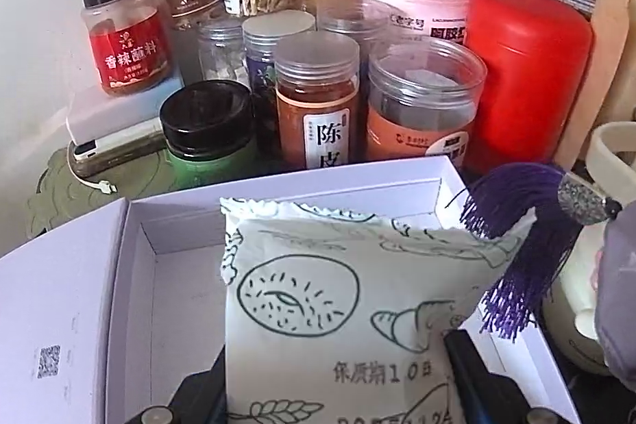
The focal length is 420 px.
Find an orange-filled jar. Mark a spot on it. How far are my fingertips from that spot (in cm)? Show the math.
Where the fingertips would meet: pixel (349, 330), depth ≈ 13.1 cm
Orange-filled jar: pixel (316, 63), depth ≈ 26.4 cm
Ahead = object depth - fingertip depth = 26.4 - 13.1 = 13.3 cm
Right of the fingertips ≈ -2.2 cm
Down from the fingertips ≈ -13.9 cm
Distance = sqrt(ahead^2 + right^2 + down^2) = sqrt(13.3^2 + (-2.2)^2 + (-13.9)^2) = 19.4 cm
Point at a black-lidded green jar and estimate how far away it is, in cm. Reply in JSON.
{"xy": [205, 118], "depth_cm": 28.6}
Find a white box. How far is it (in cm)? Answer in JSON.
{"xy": [122, 288], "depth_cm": 21.9}
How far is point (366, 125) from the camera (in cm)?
32.0
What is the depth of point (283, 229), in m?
0.103
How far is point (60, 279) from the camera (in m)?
0.222
